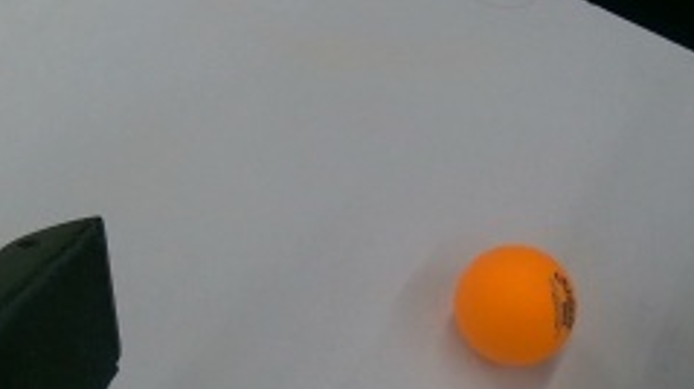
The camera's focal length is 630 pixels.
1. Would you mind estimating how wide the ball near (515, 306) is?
~3.7 cm.
